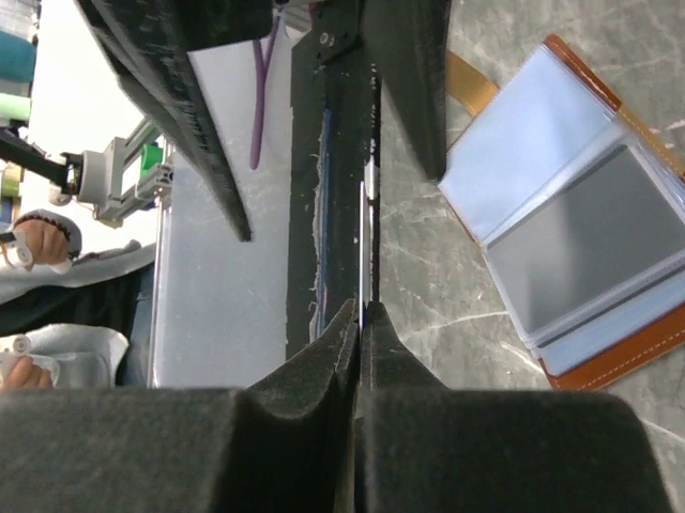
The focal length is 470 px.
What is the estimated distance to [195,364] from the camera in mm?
613

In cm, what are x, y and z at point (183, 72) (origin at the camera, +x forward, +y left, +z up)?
(12.6, 4.2, 4.9)

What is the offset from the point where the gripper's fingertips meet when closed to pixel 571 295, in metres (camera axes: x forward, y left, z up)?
(0.060, -0.100, 0.000)

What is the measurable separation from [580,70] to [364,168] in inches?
7.21

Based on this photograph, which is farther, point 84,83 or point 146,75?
point 84,83

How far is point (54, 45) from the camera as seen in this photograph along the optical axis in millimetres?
2352

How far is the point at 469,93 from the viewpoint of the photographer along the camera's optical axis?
0.901ft

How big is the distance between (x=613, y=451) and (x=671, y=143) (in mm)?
213

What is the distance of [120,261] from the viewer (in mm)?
1080

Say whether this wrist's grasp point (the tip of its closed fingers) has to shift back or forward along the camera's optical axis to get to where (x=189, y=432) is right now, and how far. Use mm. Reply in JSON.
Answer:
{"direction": "back", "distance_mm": 117}

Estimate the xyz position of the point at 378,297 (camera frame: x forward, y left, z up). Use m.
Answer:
(0.338, -0.027, -0.030)

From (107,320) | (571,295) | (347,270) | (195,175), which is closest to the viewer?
(571,295)

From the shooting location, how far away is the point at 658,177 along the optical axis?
182 millimetres

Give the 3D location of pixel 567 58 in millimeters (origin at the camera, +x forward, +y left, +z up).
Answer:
(213, -108, 96)

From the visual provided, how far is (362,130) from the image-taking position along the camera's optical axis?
37.2 centimetres

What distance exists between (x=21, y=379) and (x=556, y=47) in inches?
44.72

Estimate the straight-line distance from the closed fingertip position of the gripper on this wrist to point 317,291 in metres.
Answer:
0.246

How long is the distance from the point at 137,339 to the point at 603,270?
0.970 m

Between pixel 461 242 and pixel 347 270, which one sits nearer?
pixel 461 242

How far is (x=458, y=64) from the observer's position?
0.265m

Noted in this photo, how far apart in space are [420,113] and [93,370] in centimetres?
106.6

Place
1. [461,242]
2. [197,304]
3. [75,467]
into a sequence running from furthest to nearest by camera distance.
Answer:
[197,304] > [461,242] > [75,467]

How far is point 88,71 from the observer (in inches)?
93.88

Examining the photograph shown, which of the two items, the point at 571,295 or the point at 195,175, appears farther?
the point at 195,175

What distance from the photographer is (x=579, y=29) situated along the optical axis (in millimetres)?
229

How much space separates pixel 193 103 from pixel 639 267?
0.181 metres

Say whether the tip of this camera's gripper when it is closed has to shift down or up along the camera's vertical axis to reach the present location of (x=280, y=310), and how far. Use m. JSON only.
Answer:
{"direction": "down", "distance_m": 0.033}
